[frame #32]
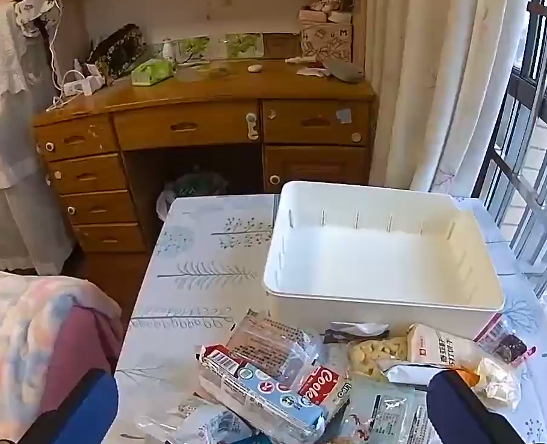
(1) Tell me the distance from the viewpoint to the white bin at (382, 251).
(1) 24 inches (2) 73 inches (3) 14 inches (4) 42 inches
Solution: 1
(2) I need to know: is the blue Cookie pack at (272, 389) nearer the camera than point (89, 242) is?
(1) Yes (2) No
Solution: 1
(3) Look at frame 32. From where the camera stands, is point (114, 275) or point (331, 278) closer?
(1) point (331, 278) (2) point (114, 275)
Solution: 1
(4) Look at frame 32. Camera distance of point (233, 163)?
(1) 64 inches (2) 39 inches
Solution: 1
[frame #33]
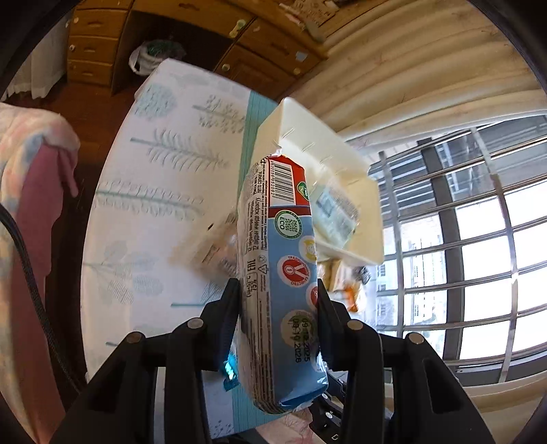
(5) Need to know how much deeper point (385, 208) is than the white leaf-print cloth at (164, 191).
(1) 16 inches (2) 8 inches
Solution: 1
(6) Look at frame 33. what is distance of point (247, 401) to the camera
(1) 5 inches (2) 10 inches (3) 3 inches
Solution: 2
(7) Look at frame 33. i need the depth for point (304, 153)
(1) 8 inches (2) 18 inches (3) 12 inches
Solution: 2
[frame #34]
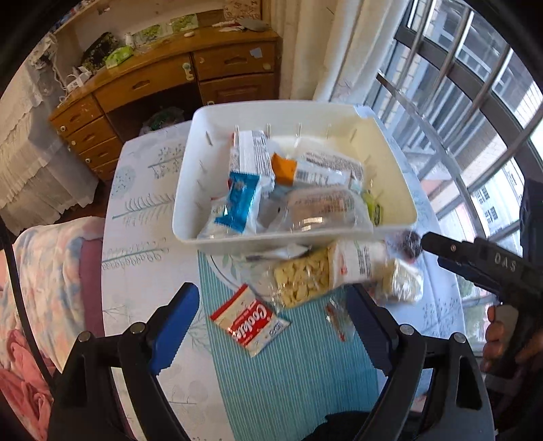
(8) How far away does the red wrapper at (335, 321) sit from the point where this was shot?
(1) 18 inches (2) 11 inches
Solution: 2
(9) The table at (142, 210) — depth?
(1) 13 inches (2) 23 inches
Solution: 1
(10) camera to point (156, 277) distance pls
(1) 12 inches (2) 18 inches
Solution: 1
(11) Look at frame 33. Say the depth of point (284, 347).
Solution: 3 inches.
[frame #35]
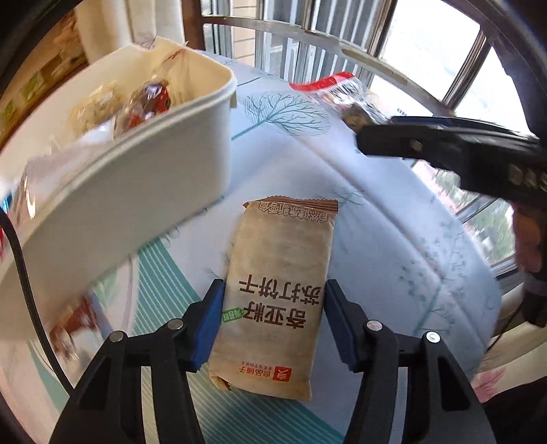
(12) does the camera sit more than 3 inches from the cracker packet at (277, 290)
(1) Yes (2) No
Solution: 1
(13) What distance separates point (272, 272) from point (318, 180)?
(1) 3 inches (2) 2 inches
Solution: 1
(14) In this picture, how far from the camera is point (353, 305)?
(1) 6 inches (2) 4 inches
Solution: 2
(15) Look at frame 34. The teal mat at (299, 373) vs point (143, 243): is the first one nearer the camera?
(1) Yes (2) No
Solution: 1
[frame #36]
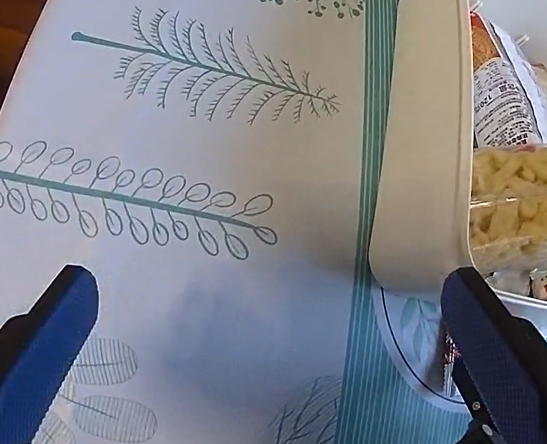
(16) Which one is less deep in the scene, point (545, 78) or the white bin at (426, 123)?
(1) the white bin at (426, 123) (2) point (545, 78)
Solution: 1
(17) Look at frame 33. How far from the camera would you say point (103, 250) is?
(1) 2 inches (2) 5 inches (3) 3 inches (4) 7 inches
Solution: 4
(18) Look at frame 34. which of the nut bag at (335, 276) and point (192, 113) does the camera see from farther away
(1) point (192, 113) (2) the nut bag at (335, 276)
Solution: 1
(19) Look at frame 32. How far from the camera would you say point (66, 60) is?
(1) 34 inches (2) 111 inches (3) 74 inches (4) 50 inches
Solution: 4
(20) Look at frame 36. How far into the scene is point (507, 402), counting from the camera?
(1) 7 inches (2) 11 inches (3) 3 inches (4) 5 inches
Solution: 3
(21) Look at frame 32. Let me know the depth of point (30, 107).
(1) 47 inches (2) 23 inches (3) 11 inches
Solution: 1
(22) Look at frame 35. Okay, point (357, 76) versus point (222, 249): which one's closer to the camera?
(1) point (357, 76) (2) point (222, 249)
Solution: 2
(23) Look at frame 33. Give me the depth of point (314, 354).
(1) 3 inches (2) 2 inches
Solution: 1
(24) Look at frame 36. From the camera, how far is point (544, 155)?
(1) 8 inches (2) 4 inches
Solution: 1
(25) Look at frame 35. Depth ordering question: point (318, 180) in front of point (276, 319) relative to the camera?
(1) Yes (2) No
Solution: 2
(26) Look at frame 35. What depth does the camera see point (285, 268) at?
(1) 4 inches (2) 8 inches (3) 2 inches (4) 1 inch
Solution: 1
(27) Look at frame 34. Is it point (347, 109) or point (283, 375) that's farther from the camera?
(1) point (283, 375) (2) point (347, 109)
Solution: 2
